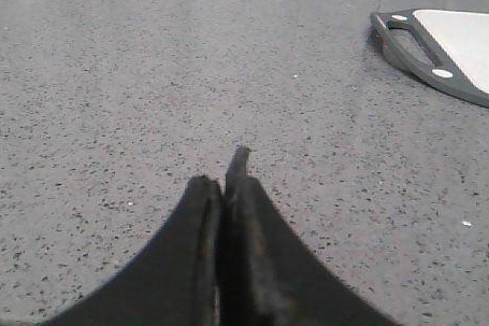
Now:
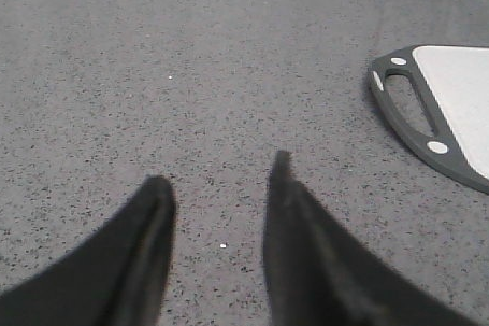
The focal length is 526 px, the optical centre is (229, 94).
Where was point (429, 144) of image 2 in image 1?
[433, 71]
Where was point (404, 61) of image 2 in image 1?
[405, 18]
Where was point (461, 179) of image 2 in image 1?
[467, 97]
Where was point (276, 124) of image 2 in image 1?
[278, 56]
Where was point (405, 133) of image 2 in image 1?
[409, 61]
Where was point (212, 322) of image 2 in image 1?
hidden
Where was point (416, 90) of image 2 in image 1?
[418, 39]
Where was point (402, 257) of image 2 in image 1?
[409, 149]
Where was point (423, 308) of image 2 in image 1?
on the gripper
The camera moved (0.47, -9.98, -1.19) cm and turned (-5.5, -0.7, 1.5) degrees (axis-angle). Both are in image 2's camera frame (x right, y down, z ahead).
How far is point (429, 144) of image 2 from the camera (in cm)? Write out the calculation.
Match in image 1: (433, 71)
Lens distortion: small
Without the rotation = (433, 71) rotated by (5.5, 0.7, -1.5) degrees = (441, 14)
Parallax in y = 14 - 144 = -130 px
Pixels from centre = 14 - 94 = -80 px
Depth = (focal length * move down - pixels from centre * move ahead) / parallax = (526 * (-9.98) - (-80) * (-1.19)) / (-130) = (-5249.48 - 95.2) / (-130) = -5344.68 / (-130) = 41.1 cm
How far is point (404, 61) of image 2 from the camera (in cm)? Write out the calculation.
Match in image 1: (405, 18)
Lens distortion: small
Without the rotation = (405, 18) rotated by (5.5, 0.7, -1.5) degrees = (413, -40)
Parallax in y = -40 - 61 = -101 px
Pixels from centre = -40 - 94 = -134 px
Depth = (focal length * move down - pixels from centre * move ahead) / parallax = (526 * (-9.98) - (-134) * (-1.19)) / (-101) = (-5249.48 - 159.46) / (-101) = -5408.94 / (-101) = 53.6 cm
